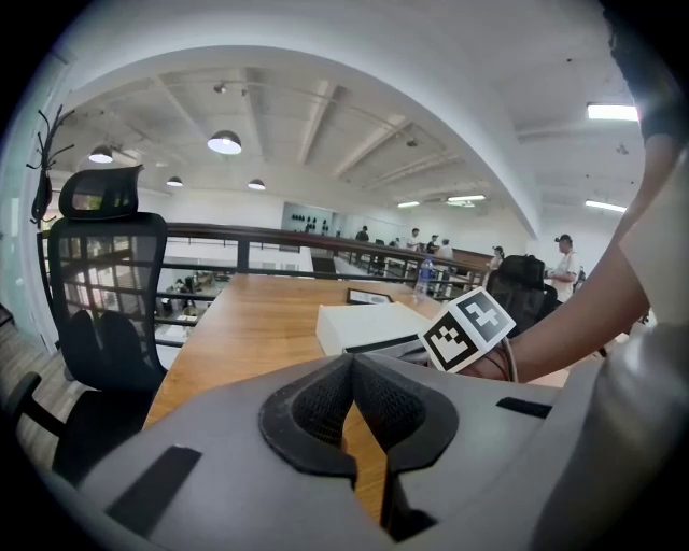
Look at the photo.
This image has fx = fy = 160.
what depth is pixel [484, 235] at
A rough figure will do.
The depth is 4.3m.

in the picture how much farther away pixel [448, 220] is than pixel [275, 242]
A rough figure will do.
Approximately 4.4m.

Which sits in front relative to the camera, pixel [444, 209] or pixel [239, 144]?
Closer: pixel [239, 144]

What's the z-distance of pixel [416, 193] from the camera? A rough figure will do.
I'd say 5.3m.

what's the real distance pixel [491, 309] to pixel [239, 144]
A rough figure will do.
I get 3.0m.

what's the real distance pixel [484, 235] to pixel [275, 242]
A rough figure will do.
About 6.0m, straight-line.

